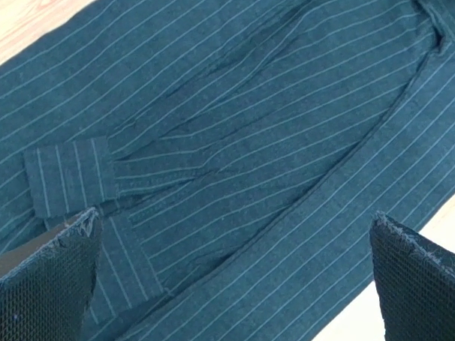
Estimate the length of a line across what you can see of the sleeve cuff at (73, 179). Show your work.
Physical size: about 5.1 cm
Edge pixels: (29, 189), (112, 171)
Size in the image = sqrt((112 - 29)^2 + (189 - 171)^2) = 85 px
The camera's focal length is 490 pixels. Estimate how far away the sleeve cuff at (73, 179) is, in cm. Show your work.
Depth = focal length * physical size / size in the image = 490 * 5.1 / 85 = 29.4 cm
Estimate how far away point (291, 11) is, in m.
0.365
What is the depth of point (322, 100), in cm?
35.3
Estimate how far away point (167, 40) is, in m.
0.344
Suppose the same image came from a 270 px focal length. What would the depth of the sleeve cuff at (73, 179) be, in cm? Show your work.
Depth = focal length * physical size / size in the image = 270 * 5.1 / 85 = 16.2 cm
